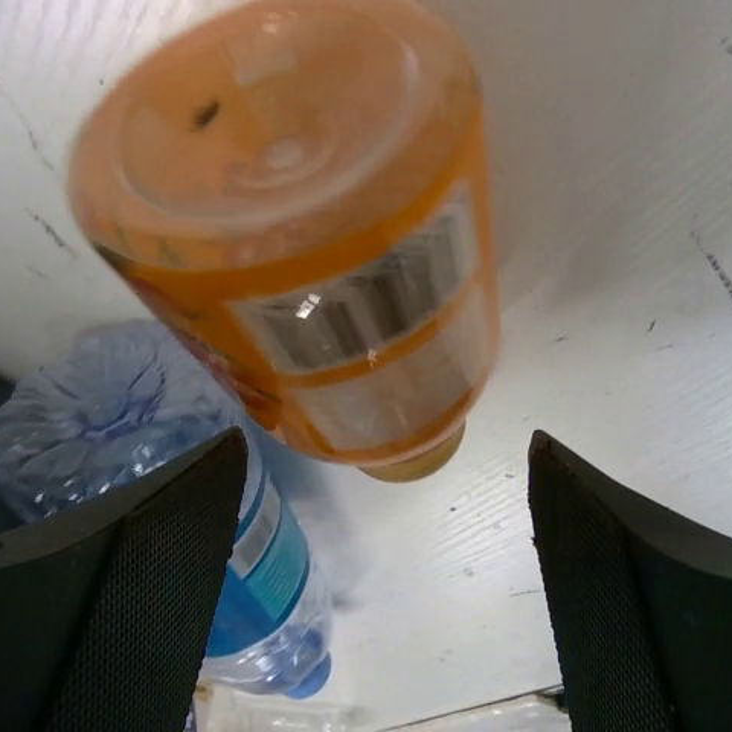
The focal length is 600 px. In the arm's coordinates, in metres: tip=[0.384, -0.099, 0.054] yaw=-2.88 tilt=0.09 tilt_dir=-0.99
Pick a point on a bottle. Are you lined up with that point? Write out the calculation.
Bottle: pixel (282, 202)
Where the gripper would land: (394, 323)
Gap right in the picture ≈ -0.016 m
Gap up in the picture ≈ 0.066 m
Picture right, in the arm's axes = (cos(yaw), sin(yaw)) = (cos(-2.88), sin(-2.88)) = (-0.966, -0.259)
Picture up, in the arm's axes = (-sin(yaw), cos(yaw)) = (0.259, -0.966)
Move = gap right * picture right + gap up * picture up = -0.016 * (-0.966, -0.259) + 0.066 * (0.259, -0.966) = (0.033, -0.060) m
New position = tip + move = (0.384, -0.099) + (0.033, -0.060) = (0.417, -0.159) m
Distance to move = sqrt(0.033^2 + (-0.060)^2) = 0.068 m
Lined up (within 0.02 m)? 0.068 >= 0.02, so no
